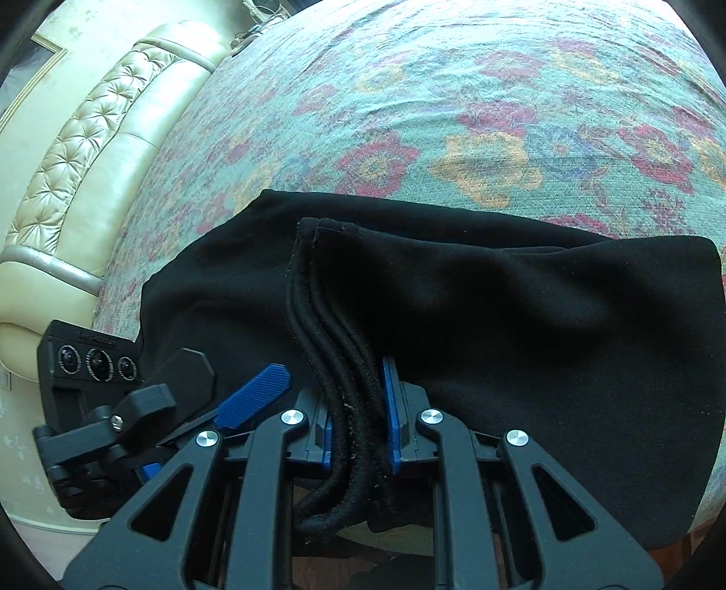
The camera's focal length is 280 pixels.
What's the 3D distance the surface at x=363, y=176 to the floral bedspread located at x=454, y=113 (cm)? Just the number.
10.9
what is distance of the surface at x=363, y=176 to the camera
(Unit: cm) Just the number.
23.6
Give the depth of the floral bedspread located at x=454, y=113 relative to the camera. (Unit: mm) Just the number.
209
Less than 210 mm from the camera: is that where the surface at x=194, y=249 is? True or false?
false
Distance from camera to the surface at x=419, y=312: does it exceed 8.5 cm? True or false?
true
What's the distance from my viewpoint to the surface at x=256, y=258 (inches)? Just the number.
9.5
